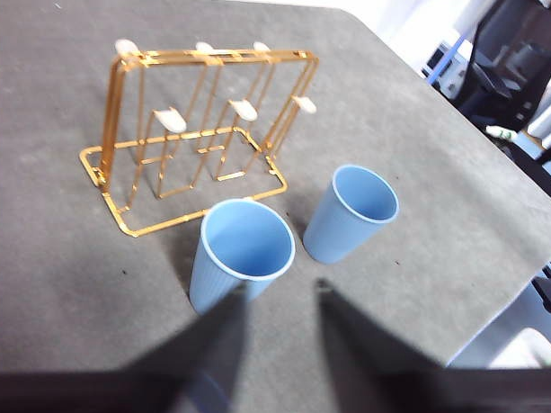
Between point (314, 190) and point (237, 71), the lens is nearest to point (314, 190).
Relative to the camera, point (183, 91) sits at a depth of 0.62 metres.
The camera's distance to point (368, 264) is greater than its distance to point (196, 56) by 0.17 metres.
Point (183, 357) appears at a camera distance of 0.08 metres.
